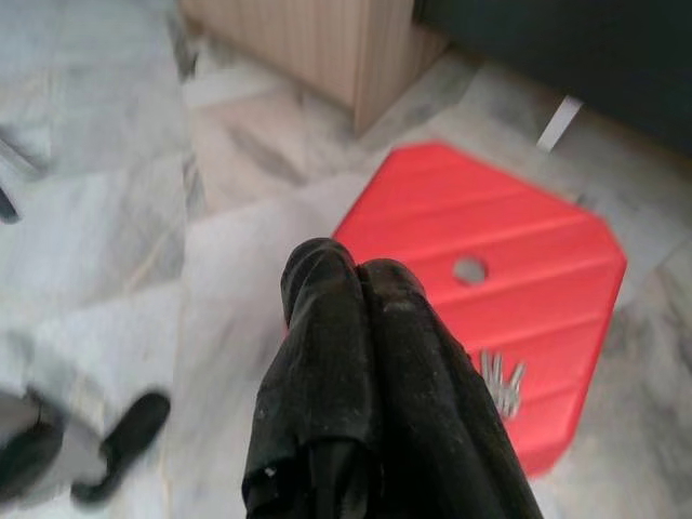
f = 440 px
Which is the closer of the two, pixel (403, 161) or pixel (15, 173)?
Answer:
That's pixel (403, 161).
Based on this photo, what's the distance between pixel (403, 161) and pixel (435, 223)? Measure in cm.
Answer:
Roughly 8.3 centimetres in a straight line.
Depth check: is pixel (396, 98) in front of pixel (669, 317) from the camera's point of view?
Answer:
No
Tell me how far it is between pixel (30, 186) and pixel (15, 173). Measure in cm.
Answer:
Approximately 5.6 centimetres.
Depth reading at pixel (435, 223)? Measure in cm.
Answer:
That's 43.3 centimetres.
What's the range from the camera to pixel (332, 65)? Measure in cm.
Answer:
Approximately 91.1 centimetres.
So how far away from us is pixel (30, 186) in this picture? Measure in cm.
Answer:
The camera is 96.0 centimetres from pixel (30, 186).
